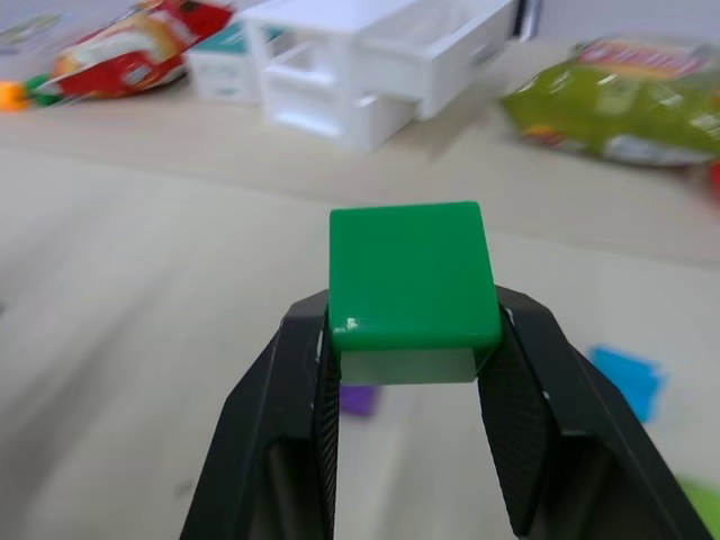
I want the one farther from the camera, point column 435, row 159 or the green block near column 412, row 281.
point column 435, row 159
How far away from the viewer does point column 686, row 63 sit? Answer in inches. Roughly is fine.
14 in
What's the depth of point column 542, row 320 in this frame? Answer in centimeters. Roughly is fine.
7 cm
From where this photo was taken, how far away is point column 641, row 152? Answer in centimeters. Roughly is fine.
36 cm
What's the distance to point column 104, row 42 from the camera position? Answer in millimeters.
478 mm
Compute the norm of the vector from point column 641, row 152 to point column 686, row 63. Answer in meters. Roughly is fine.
0.08 m
